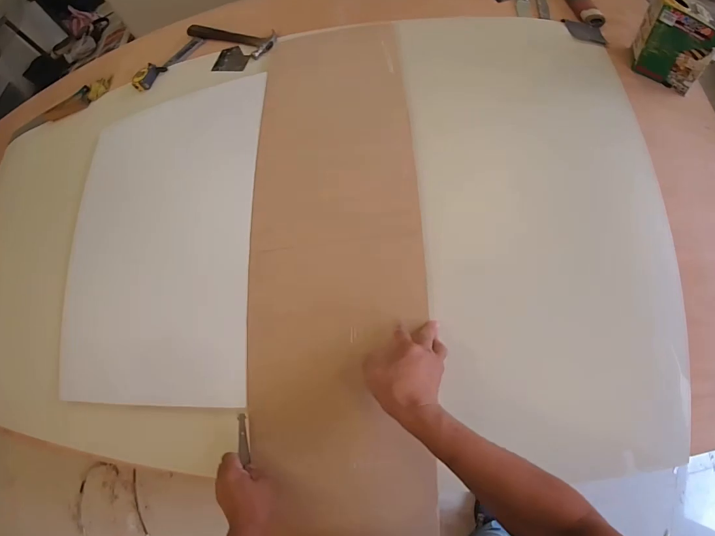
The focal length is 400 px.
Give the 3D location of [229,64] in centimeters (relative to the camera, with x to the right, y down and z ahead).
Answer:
(-30.1, -49.0, 83.3)

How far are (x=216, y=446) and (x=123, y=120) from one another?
2.639 feet

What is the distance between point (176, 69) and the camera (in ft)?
2.851

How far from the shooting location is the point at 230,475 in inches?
18.86

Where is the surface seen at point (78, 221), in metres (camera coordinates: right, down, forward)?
(-0.624, -0.127, 0.739)

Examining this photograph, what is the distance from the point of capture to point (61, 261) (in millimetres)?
715

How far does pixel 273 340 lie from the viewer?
0.594 m

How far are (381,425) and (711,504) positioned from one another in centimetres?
173.7

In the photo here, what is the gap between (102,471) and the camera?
1.270m

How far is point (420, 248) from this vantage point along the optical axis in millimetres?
606

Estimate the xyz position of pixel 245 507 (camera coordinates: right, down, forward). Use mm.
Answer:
(-152, 310, 445)

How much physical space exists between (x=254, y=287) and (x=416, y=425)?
348 millimetres

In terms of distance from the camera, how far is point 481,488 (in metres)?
0.358

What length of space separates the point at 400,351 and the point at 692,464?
1.506 m

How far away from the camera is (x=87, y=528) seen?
1.244 metres

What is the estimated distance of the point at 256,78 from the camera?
0.790 metres
